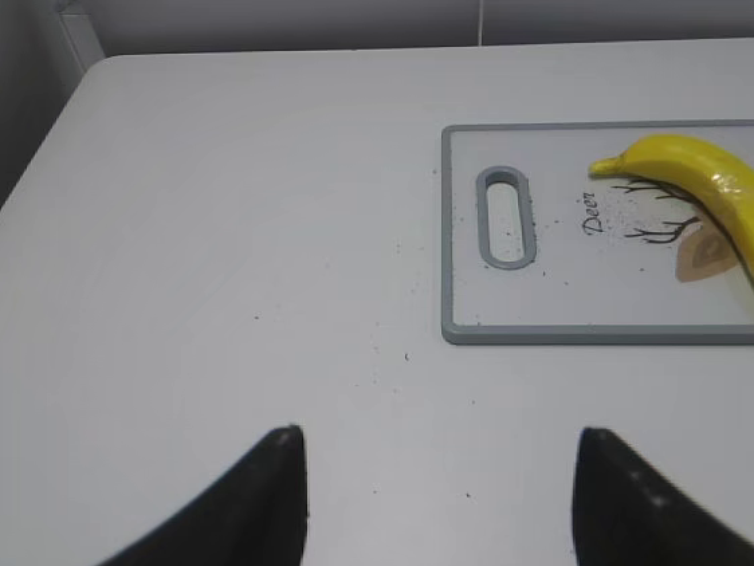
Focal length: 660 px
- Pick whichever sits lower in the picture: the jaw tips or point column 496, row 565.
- point column 496, row 565
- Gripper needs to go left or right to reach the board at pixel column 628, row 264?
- right
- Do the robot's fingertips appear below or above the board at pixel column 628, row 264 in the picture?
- below
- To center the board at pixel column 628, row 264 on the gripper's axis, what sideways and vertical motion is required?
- right 13.3 centimetres; down 6.2 centimetres
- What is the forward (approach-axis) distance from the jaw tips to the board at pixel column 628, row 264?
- around 33.1 centimetres
